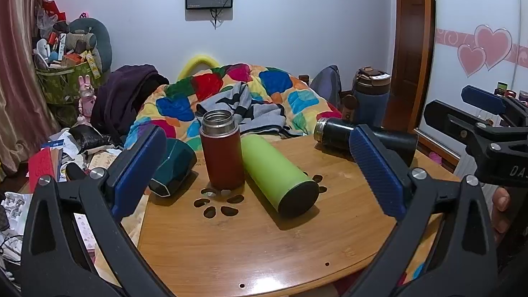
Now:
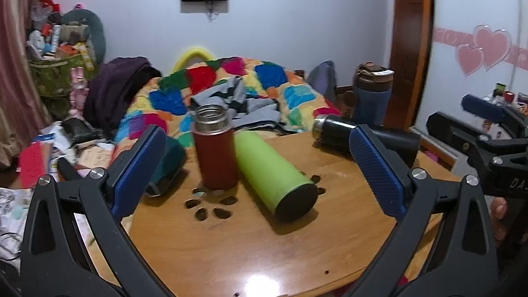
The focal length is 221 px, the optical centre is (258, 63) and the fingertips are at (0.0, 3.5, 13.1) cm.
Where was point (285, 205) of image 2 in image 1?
[286, 202]
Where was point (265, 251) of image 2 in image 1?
[269, 245]
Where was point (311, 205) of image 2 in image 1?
[312, 202]
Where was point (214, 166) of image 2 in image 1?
[221, 167]
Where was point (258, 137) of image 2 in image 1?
[263, 140]
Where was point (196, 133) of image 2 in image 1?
[204, 136]
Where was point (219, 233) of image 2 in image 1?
[226, 229]
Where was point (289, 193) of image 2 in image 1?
[290, 191]
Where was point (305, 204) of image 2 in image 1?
[307, 201]
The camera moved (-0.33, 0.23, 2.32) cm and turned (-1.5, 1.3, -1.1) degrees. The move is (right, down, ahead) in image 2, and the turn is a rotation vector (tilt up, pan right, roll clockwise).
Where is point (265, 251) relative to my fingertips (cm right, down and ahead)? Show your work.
Same point in image 1: (269, 245)
Lens distortion: too large to triangulate
Estimated depth: about 18.8 cm
Right of the camera: about 0.8 cm
Down from the camera: about 21.8 cm
From the fingertips = (right, down, depth) - fingertips = (0.8, 21.8, 18.8) - (0.0, 3.5, 13.1) = (0.8, 18.3, 5.7) cm
Would closing now pinch that exact spot? no
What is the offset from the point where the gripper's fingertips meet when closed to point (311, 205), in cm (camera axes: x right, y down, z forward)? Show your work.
Same point in image 1: (312, 202)
Lens distortion: large, but it has little effect on this depth
Corrected for the turn = (312, 202) rotated by (1.5, -1.3, 1.1) degrees = (303, 194)
Shift in y = 194 - 205 = -11 px
Pixels from centre = 194 - 63 = 131 px
Depth = (focal length * move down - pixels from centre * move ahead) / shift = (221 * 0.23 - 131 * 2.32) / (-11) = (50.83 - 303.92) / (-11) = -253.09 / (-11) = 23.0 cm
Right of the camera: about 6.5 cm
Down from the camera: about 17.8 cm
From the fingertips = (right, down, depth) - fingertips = (6.5, 17.8, 23.0) - (0.0, 3.5, 13.1) = (6.5, 14.3, 9.9) cm
Would closing now pinch that exact spot? no
